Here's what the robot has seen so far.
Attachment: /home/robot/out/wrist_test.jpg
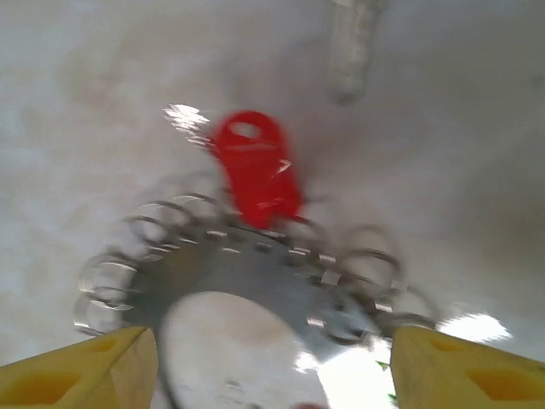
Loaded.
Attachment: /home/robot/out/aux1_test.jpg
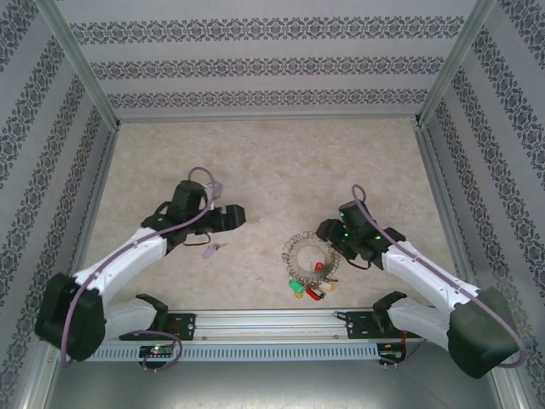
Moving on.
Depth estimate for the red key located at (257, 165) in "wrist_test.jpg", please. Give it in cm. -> 11.9 centimeters
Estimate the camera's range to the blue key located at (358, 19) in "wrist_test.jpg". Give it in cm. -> 11.6 centimeters
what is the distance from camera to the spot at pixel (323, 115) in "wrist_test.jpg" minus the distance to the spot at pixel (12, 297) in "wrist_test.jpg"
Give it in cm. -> -11.4 centimeters
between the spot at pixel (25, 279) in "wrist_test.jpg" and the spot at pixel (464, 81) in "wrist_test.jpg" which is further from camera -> the spot at pixel (25, 279) in "wrist_test.jpg"
